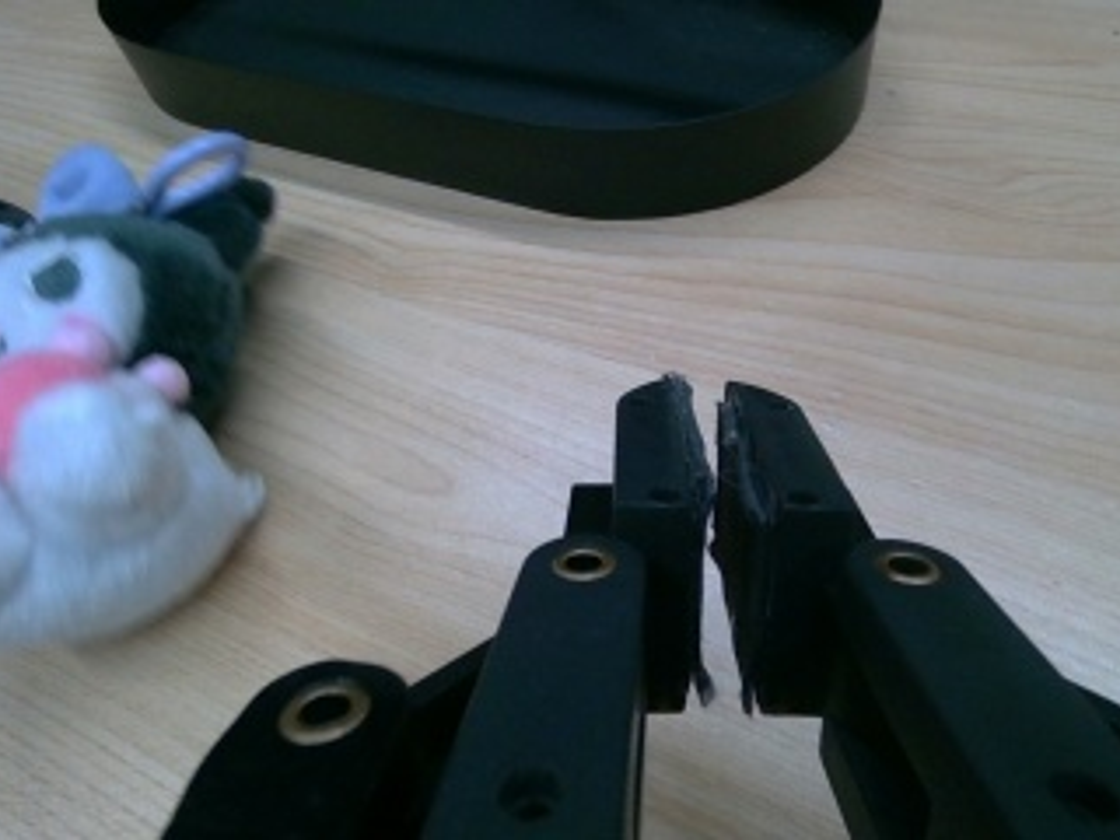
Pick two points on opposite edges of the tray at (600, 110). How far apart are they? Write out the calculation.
True size: about 24.3 cm
Opposite edges: (162, 108), (859, 108)
Apparent size = 859 - 162 = 697 px
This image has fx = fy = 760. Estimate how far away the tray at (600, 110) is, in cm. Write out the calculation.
Depth = focal length * true size / apparent size = 760 * 24.3 / 697 = 26.5 cm
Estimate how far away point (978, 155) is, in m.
0.230
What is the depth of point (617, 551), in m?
0.075
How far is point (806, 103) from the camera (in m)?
0.211
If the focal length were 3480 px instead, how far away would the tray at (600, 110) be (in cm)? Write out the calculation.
Depth = focal length * true size / apparent size = 3480 * 24.3 / 697 = 121.3 cm
